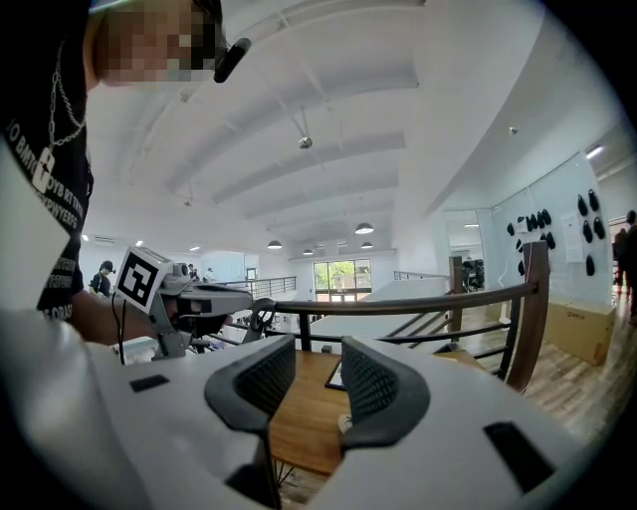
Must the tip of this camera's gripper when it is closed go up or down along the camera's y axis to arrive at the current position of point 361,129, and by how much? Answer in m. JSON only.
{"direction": "up", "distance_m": 2.508}

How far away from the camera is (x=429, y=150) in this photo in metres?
1.58

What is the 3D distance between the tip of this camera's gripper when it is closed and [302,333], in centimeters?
92.3

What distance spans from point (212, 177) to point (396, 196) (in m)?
5.34

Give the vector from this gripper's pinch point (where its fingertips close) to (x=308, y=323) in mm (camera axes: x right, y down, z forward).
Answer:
(-60, 364, 830)

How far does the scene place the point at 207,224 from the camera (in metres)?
4.60

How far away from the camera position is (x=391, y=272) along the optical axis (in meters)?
5.81

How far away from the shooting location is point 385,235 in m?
5.83

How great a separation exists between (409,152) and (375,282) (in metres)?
4.81

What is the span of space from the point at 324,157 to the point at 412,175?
1894mm

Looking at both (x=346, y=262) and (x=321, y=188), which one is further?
(x=346, y=262)

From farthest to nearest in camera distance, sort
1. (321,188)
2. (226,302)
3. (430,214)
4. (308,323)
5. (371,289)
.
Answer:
(371,289) → (321,188) → (430,214) → (308,323) → (226,302)

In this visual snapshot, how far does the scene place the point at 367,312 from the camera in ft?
2.55

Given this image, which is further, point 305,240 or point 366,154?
point 305,240

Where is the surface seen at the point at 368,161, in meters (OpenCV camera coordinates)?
(1.202, -2.330, 3.127)

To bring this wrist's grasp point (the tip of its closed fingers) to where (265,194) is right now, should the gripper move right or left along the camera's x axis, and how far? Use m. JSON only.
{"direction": "left", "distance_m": 1.604}

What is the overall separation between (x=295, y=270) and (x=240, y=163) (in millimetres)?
4170

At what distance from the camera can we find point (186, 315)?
0.511 feet

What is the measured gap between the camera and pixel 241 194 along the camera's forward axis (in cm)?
400.9

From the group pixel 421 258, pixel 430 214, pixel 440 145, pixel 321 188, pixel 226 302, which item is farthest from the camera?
pixel 321 188

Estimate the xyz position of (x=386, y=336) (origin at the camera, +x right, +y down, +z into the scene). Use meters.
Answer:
(0.996, 1.121, 1.948)

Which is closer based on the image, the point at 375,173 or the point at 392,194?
the point at 375,173

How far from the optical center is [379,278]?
19.617 feet

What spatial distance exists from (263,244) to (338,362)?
5562mm

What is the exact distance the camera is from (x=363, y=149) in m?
2.70

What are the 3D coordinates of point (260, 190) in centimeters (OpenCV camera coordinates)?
(-168.2, -198.7, 397.5)

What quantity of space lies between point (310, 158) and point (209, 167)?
2363 mm
